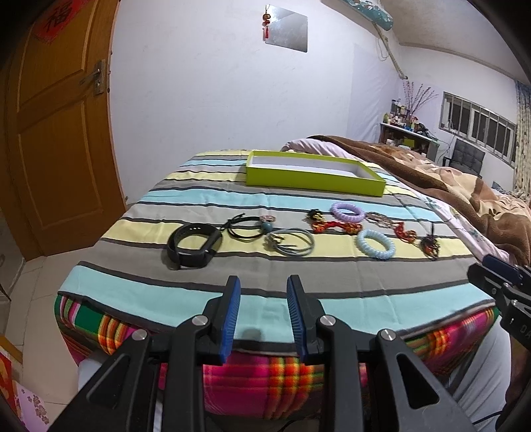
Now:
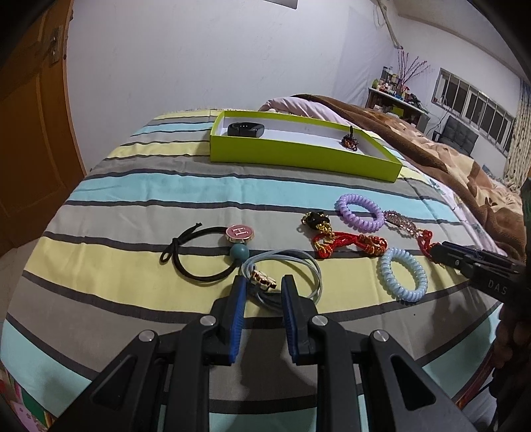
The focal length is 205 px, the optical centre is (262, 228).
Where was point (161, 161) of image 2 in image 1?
[211, 183]
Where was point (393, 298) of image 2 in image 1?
[366, 255]
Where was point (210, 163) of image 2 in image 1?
[246, 186]
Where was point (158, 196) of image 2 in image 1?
[214, 202]
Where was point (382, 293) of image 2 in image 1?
[357, 252]
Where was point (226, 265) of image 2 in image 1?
[259, 233]
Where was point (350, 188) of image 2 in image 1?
[342, 200]
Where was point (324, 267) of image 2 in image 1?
[317, 237]
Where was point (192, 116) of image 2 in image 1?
[227, 154]
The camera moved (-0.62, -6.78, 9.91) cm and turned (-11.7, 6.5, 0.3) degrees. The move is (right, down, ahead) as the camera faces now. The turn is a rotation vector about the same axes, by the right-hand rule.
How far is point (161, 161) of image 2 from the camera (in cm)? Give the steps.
Same point in image 1: (211, 183)
Lens distortion: too large to triangulate
Depth by eye ≈ 22.4 cm
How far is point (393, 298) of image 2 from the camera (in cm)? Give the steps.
Same point in image 1: (366, 255)
Lens distortion: too large to triangulate
Depth by eye ≈ 12.7 cm
